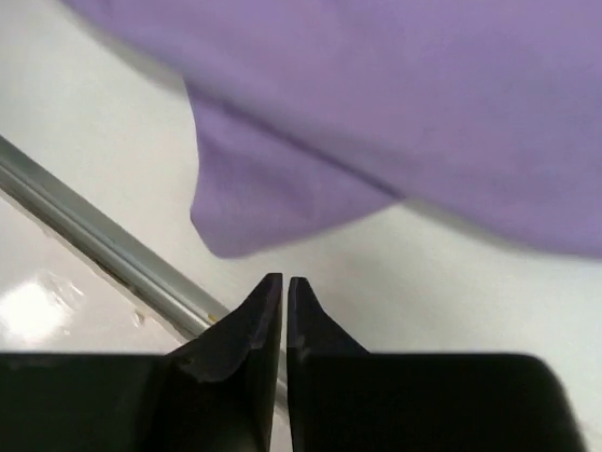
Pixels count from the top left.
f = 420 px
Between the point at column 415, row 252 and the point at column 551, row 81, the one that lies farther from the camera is the point at column 415, row 252.
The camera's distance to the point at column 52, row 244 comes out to 26.4 centimetres.
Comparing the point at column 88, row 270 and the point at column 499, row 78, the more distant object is the point at column 88, row 270.
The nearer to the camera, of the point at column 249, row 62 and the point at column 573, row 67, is the point at column 573, row 67.
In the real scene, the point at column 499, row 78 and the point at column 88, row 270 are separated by 24.9 centimetres, point to point.
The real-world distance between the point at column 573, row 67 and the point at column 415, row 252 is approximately 10.2 centimetres.
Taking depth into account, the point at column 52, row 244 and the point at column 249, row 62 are 17.0 centimetres apart.
